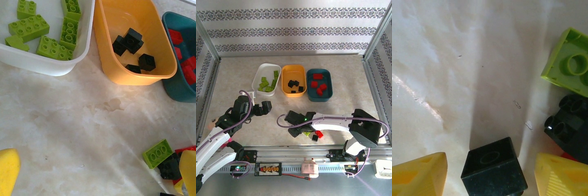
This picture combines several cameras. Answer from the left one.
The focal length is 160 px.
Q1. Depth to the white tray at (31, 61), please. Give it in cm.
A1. 23.5 cm

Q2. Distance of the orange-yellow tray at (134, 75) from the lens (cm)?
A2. 28.3 cm

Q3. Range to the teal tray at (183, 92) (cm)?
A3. 34.9 cm

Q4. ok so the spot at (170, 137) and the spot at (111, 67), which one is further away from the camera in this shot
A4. the spot at (170, 137)

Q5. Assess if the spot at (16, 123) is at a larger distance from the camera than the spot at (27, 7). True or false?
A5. false

